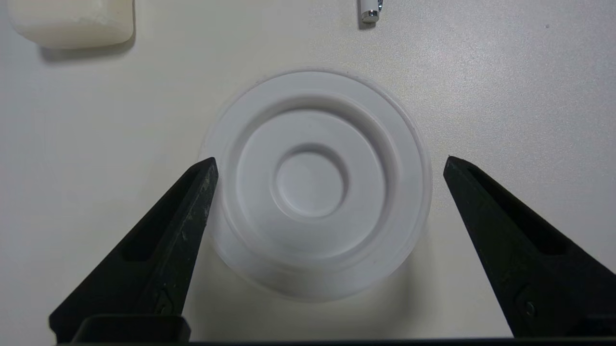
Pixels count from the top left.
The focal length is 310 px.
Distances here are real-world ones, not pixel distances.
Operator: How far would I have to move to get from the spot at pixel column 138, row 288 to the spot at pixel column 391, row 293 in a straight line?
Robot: 13.1cm
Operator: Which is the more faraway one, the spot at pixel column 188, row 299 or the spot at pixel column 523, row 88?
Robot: The spot at pixel column 188, row 299
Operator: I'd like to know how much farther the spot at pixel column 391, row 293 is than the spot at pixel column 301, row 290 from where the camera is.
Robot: 2.6cm
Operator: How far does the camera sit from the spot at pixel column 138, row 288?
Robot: 6.6cm
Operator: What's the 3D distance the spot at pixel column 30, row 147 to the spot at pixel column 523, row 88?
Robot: 29.2cm
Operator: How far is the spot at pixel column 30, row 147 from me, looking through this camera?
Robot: 20.0cm
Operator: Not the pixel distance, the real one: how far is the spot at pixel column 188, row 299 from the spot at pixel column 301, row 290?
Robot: 8.4cm
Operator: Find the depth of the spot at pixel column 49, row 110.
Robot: 19.7cm
